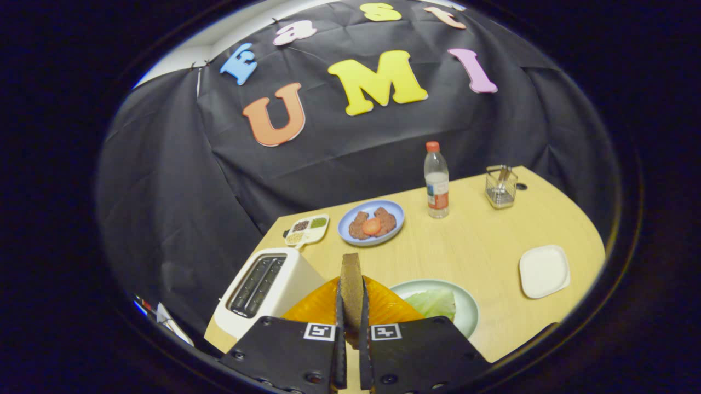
1. For my depth test, please say which of the white toaster seen at (268,290) and the bench seen at (482,235) is the farther object.
the bench
2. Tell me which of the pale green plate seen at (465,310) and the blue plate seen at (372,221) is more distant from the lens.
the blue plate
3. Give me the range from the camera to the spot at pixel (293,119). (in metres)
around 0.696 metres
4. In this picture, how far from the camera is the spot at pixel (321,255) (metres)?
around 0.499 metres
5. Is the spot at pixel (294,178) set back farther from the camera than the leafy greens seen at (432,302)?
yes
